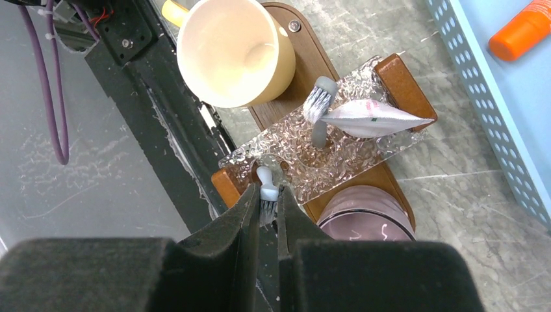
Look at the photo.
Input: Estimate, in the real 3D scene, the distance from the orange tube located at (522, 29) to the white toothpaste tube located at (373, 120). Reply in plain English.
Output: roughly 21.2 centimetres
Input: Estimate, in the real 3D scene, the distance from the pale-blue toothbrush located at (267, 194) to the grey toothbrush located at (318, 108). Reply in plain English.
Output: roughly 4.5 centimetres
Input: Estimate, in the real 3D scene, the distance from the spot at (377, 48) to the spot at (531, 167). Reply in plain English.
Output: roughly 17.1 centimetres
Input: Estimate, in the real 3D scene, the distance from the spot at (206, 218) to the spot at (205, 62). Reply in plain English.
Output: roughly 22.2 centimetres
